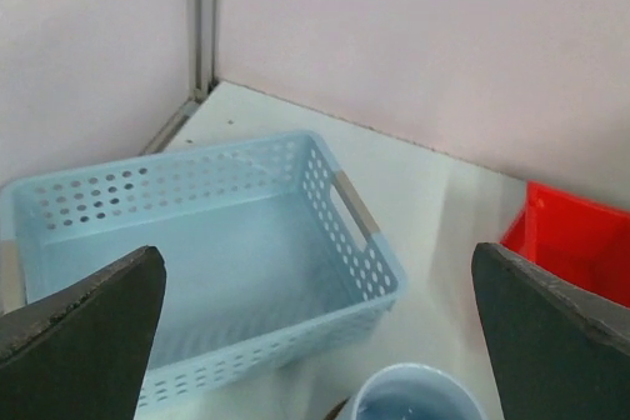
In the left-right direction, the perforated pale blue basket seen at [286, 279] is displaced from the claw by 3.3 centimeters to the left.
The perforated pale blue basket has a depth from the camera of 53.0 centimeters.
